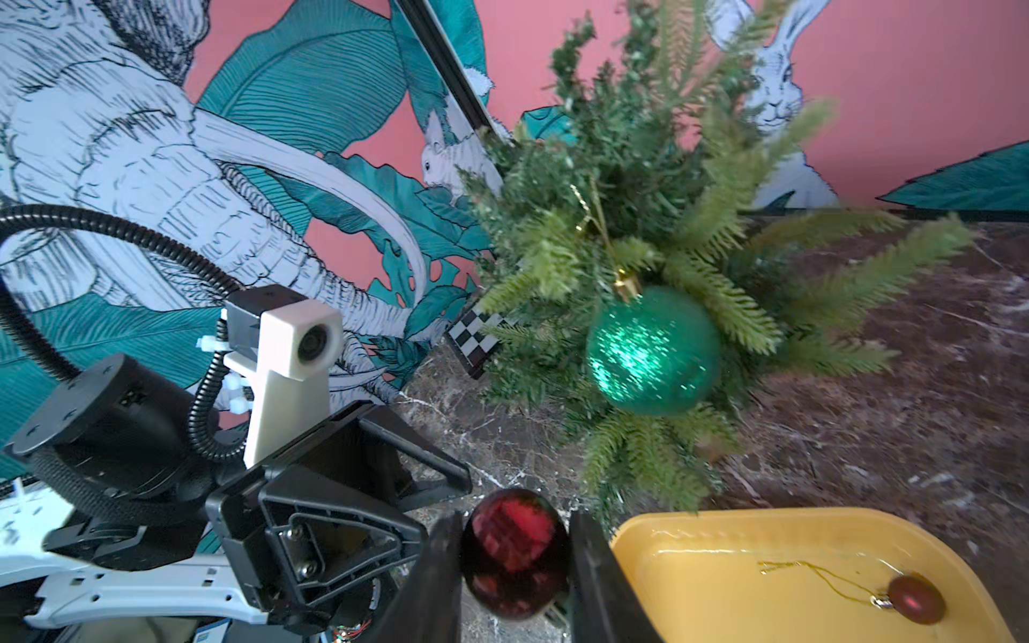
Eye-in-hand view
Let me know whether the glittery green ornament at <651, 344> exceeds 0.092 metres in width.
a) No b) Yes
a
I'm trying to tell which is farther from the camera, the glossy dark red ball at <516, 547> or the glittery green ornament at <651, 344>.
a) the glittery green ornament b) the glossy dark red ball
a
